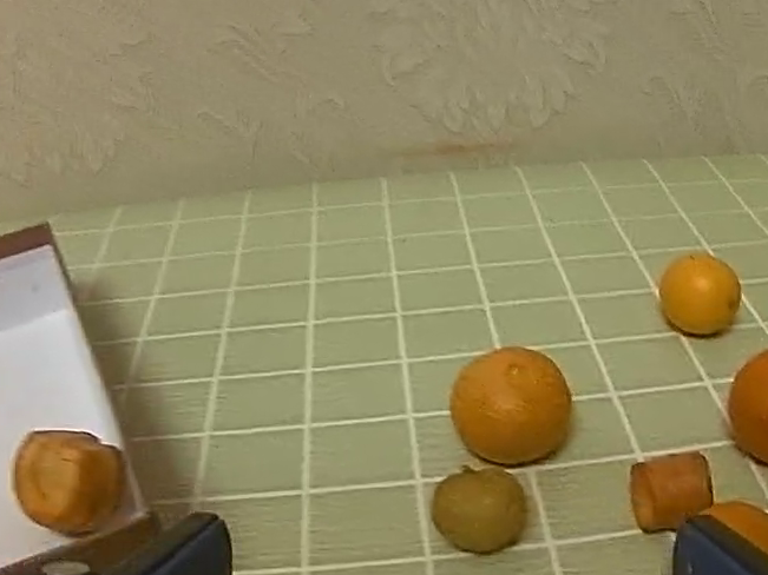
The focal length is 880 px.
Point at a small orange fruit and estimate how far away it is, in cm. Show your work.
Position in the image: (513, 395)
Endpoints: (452, 421), (570, 391)
Size in the image = √((570 − 452)² + (421 − 391)²) = 122 px
True size ≈ 3.9 cm
Depth = focal length × true size / size in the image = 880 × 3.9 / 122 = 28.1 cm
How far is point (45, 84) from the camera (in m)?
0.45
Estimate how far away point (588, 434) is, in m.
0.30
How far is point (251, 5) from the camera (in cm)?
45.2
